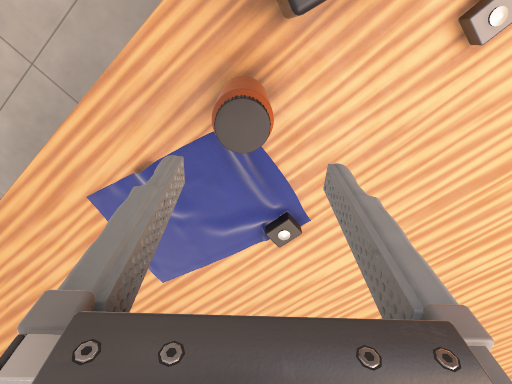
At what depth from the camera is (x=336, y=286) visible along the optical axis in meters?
0.581

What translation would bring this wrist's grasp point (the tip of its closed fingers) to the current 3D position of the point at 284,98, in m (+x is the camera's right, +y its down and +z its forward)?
(0.040, -0.118, 0.233)

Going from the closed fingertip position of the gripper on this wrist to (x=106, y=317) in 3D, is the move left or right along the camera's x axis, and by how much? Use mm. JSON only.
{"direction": "left", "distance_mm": 30}

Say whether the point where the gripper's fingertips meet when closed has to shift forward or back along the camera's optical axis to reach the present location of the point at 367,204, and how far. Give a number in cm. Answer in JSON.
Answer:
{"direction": "back", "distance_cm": 4.2}

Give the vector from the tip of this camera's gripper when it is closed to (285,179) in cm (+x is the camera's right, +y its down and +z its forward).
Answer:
(4.7, -0.9, 29.2)

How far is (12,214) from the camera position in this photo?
19.09 inches

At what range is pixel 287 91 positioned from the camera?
1.301ft

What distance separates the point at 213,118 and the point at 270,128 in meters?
0.061

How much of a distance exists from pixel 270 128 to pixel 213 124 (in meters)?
0.061

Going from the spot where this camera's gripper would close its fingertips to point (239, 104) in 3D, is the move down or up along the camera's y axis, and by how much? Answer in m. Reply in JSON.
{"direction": "up", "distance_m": 0.072}

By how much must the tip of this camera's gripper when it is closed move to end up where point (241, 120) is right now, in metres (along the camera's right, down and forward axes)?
(-0.014, -0.059, 0.116)

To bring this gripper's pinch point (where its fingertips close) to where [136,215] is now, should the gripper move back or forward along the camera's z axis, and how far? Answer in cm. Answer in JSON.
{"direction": "back", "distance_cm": 6.0}

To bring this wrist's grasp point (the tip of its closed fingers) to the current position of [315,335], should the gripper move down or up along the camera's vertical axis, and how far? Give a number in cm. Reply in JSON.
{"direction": "down", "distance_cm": 4.0}

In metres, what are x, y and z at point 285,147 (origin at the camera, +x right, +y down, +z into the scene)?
(0.044, -0.067, 0.436)

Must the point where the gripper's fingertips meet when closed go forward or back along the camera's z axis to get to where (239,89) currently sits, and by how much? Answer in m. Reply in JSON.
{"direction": "forward", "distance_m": 0.122}

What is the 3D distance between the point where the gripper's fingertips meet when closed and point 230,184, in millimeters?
299

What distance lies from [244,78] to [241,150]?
0.114 metres

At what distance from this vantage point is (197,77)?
1.266ft

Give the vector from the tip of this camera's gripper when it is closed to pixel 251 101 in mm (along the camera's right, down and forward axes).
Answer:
(-4, -75, 108)

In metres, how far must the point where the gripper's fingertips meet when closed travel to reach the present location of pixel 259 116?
0.130
